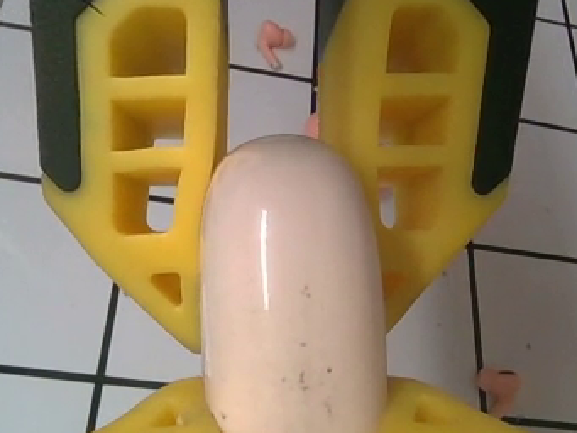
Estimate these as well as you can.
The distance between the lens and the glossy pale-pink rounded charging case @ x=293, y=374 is 3 in.
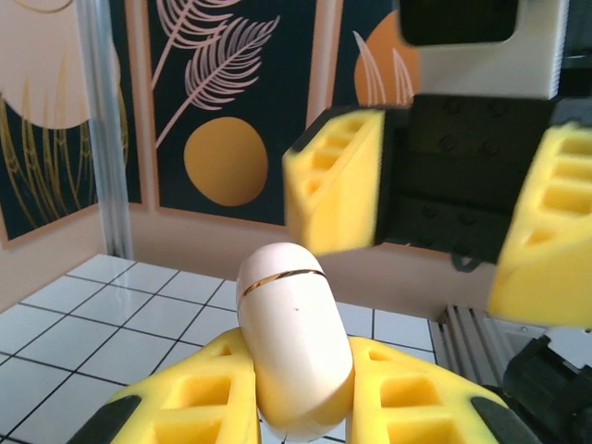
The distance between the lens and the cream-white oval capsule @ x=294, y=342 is 3 in.
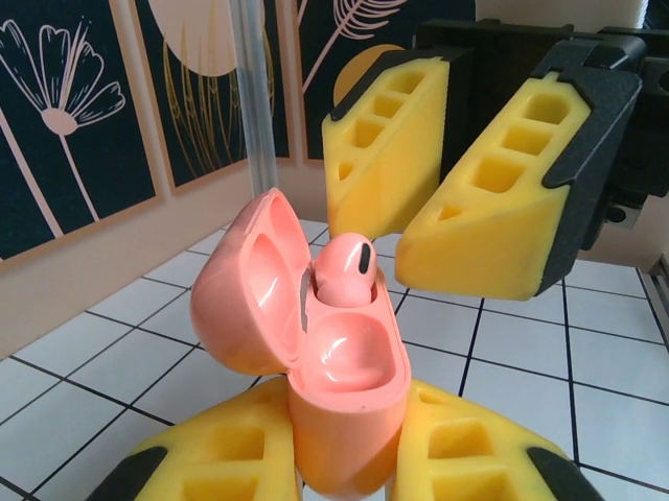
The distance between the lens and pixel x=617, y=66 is 4 in.
